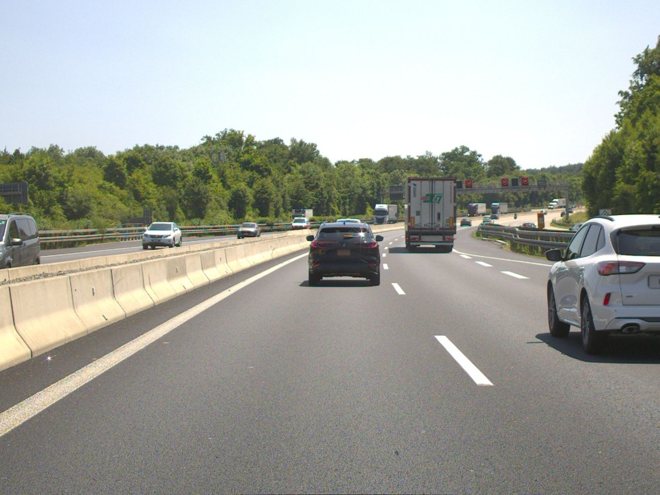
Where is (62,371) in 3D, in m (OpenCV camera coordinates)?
(-2.75, 1.26, 14.52)

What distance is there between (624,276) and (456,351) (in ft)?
8.57

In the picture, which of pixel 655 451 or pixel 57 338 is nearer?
pixel 655 451

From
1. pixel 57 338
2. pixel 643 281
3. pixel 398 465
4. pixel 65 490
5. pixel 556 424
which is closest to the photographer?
pixel 65 490

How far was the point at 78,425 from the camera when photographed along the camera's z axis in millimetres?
10618

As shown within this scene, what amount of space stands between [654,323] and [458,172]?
59.9m

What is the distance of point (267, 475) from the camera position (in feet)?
28.2

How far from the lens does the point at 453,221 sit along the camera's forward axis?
245 feet

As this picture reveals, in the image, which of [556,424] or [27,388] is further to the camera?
[27,388]

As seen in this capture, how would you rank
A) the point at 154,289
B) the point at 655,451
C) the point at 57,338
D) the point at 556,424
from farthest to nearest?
the point at 154,289, the point at 57,338, the point at 556,424, the point at 655,451

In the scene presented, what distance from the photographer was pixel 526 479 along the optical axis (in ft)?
27.7

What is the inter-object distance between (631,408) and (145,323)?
36.4ft

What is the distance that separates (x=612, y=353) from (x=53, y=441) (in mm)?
7204

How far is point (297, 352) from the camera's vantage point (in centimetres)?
1693

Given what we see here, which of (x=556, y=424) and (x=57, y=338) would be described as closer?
(x=556, y=424)

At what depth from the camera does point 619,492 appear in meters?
8.06

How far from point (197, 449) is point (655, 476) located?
9.77 ft

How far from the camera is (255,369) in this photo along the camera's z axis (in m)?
15.0

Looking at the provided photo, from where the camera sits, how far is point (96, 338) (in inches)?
732

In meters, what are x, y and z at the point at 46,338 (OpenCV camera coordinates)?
(-3.30, 1.05, 16.47)

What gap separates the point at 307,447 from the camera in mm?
9784

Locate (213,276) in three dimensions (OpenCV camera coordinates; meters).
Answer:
(-2.92, 0.73, 35.61)

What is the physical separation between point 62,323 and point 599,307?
21.6ft
